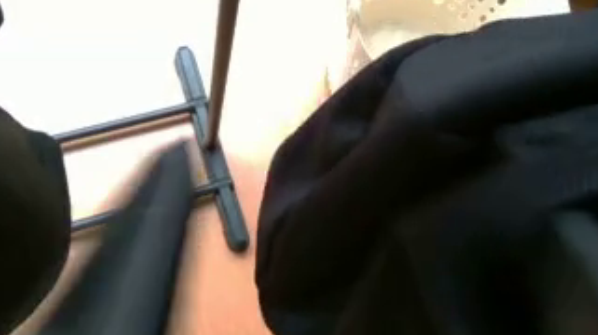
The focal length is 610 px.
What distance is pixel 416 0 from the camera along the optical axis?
4.076 ft

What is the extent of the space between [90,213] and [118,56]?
12.25 inches

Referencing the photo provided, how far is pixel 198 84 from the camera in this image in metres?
1.151

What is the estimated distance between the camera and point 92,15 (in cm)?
119.8

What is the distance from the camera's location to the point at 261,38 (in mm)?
1250

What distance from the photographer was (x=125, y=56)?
1.184 meters

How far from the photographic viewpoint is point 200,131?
113.8 centimetres

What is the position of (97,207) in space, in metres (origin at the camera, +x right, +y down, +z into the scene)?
(-0.357, 0.071, 1.089)

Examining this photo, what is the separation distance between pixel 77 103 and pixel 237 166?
319 mm

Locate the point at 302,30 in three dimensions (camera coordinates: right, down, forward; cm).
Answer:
(0.8, -28.4, 127.2)

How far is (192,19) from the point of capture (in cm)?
123.2

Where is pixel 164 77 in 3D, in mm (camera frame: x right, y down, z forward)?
(-258, -174, 1185)

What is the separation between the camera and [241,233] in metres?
1.096

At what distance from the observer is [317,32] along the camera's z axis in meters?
1.277
